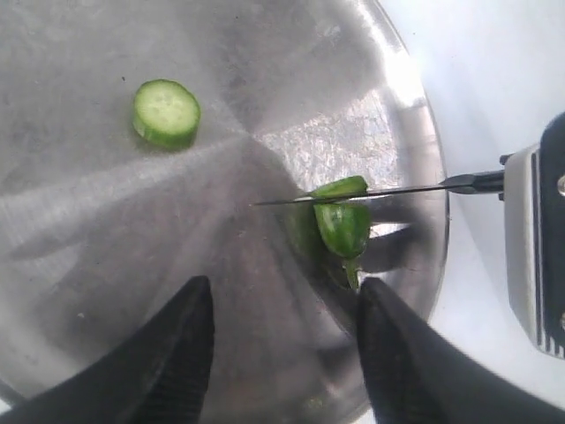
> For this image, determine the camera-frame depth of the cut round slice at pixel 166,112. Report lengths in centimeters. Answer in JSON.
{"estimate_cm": 16.3}
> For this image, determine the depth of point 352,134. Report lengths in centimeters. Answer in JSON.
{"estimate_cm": 24.2}
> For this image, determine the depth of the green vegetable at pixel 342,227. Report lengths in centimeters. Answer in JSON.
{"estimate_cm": 18.6}
